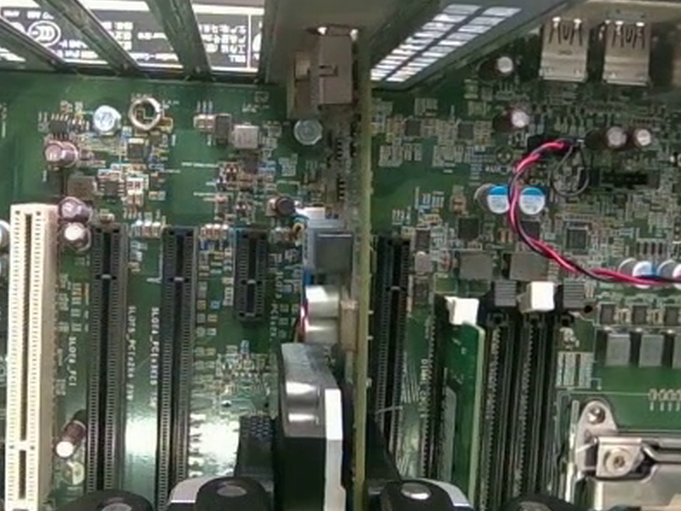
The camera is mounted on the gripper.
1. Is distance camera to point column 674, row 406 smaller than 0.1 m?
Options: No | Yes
No
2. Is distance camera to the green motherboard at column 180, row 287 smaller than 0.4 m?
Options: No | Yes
Yes
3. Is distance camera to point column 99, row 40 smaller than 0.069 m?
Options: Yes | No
No
